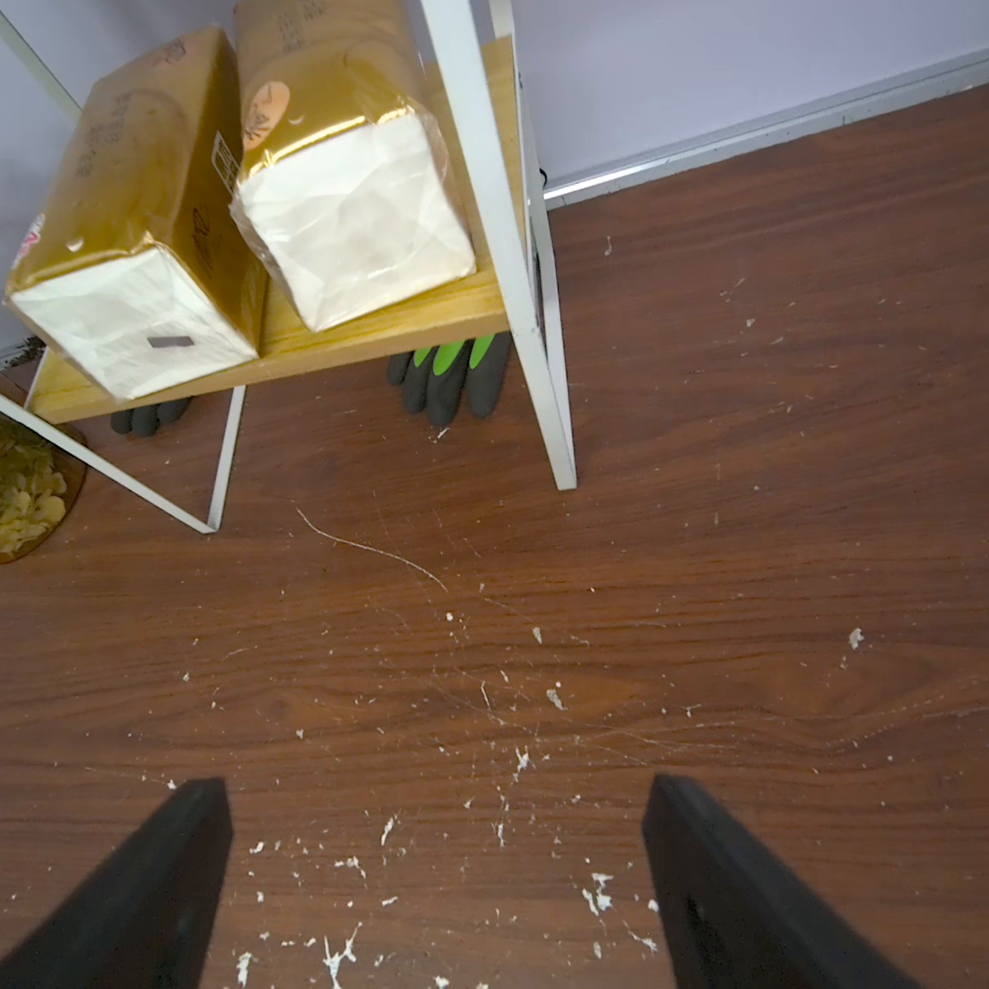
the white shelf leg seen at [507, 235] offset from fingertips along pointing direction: 16 cm.
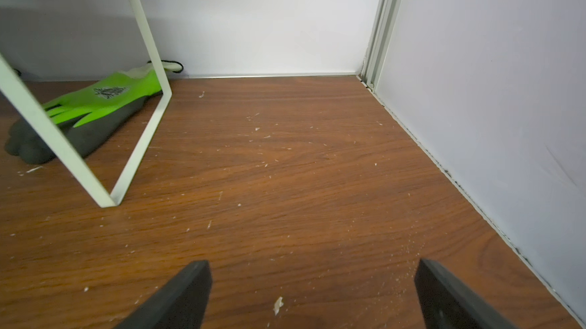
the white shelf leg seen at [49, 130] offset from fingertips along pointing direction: 8 cm.
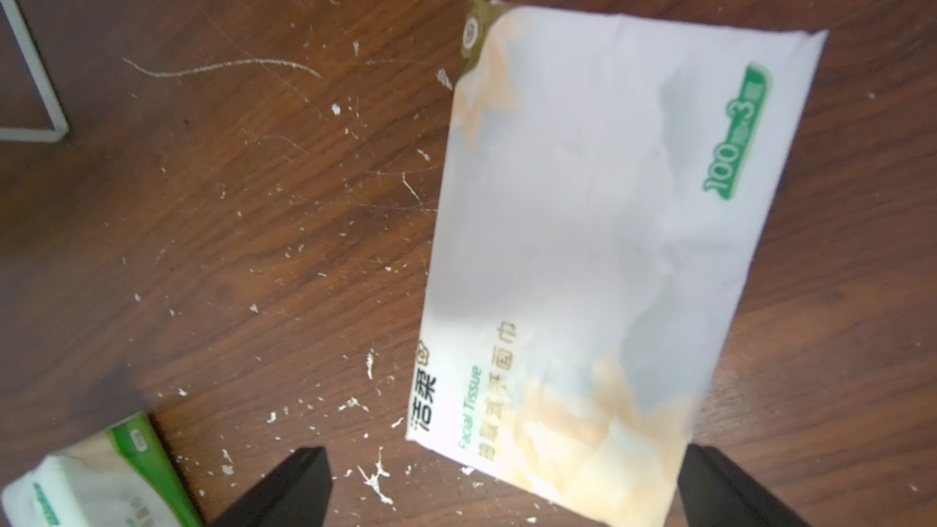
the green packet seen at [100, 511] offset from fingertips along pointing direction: 8 cm.
